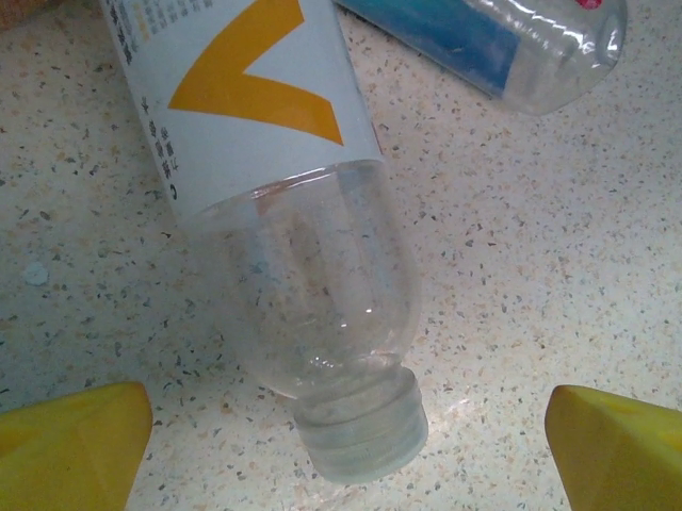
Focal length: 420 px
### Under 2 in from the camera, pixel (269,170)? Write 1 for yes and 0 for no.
0

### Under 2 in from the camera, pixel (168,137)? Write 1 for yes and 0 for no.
0

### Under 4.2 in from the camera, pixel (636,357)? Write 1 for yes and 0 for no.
0

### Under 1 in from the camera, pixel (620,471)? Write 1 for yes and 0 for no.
0

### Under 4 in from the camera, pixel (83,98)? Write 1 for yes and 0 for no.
0

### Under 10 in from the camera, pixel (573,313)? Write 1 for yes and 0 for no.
1

